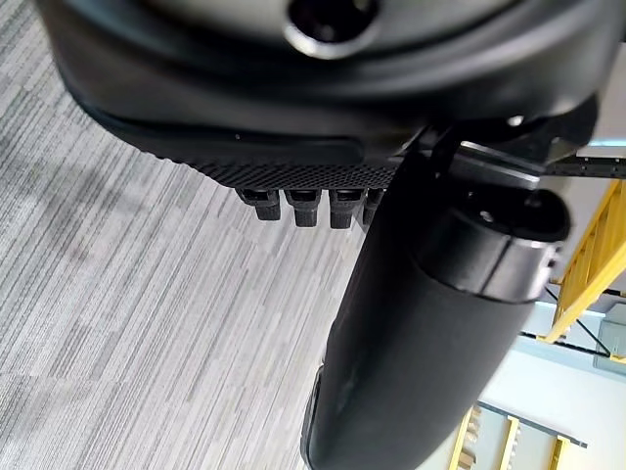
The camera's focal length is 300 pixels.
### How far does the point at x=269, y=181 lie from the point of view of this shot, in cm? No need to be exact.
11 centimeters

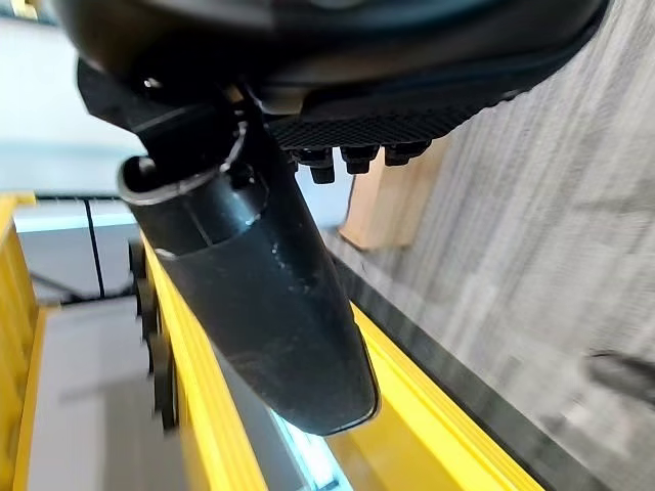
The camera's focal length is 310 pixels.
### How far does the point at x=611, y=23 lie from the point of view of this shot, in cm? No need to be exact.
51 centimeters

